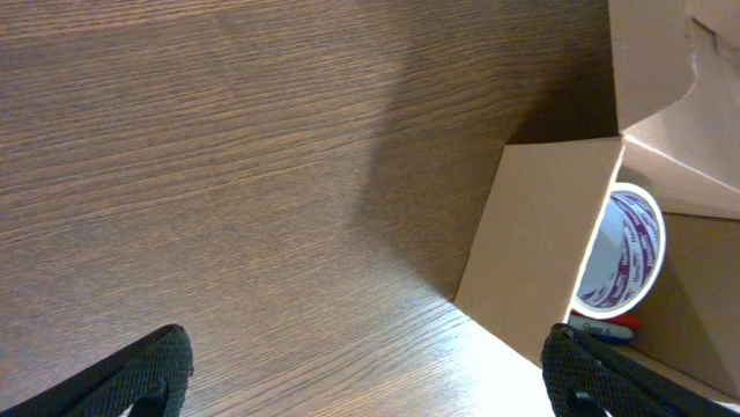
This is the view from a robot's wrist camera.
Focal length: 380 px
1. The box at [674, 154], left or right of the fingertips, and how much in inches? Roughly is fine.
right by 7 inches
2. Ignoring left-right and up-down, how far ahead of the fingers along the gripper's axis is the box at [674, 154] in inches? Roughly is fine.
6 inches
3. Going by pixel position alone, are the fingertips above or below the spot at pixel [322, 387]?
above
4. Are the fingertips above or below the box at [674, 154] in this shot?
below
